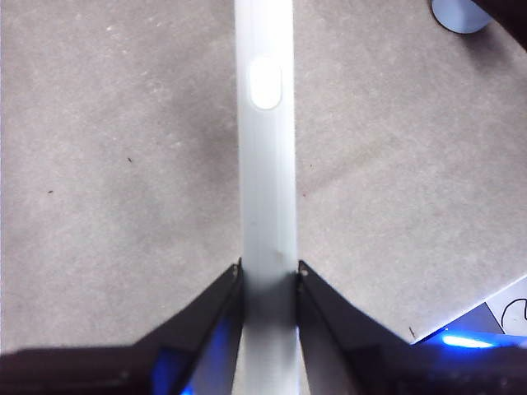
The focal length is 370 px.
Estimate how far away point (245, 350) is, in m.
0.117
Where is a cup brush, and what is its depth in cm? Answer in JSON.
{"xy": [265, 147], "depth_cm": 11.5}
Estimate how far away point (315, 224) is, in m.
0.323
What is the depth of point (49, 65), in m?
0.354
